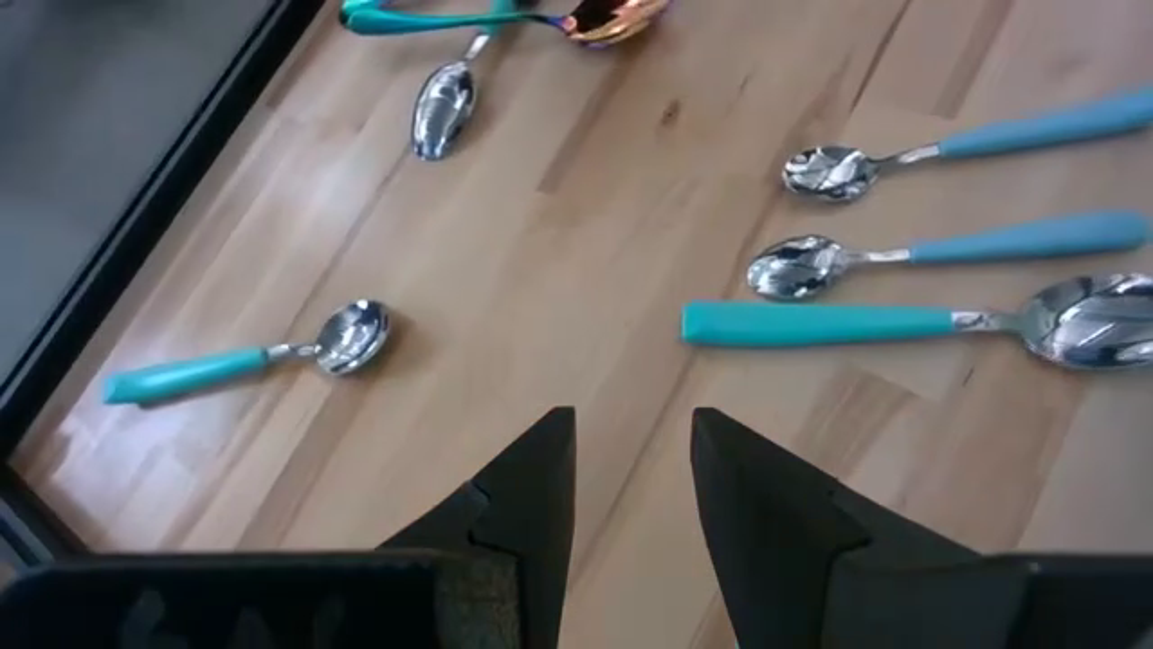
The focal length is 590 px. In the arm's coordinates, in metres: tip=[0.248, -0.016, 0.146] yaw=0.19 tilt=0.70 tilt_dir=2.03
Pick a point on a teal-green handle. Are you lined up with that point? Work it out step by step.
Teal-green handle: pixel (901, 325)
Spot straight below the gripper: (686, 485)
Error right in the image ≈ 0.093 m
Error up in the image ≈ 0.062 m
Image right, in the arm's axes = (cos(yaw), sin(yaw)) = (cos(0.19), sin(0.19)) = (0.982, 0.189)
Image up, in the arm's axes = (-sin(yaw), cos(yaw)) = (-0.189, 0.982)
Move = error right × image right + error up × image up = 0.093 × (0.982, 0.189) + 0.062 × (-0.189, 0.982) = (0.080, 0.078) m
Goal = tip + move = (0.248, -0.016) + (0.080, 0.078) = (0.328, 0.062) m
Length of the move = √(0.080² + 0.078²) = 0.112 m
Lined up (within 0.02 m)? 0.112 ≥ 0.02, so no
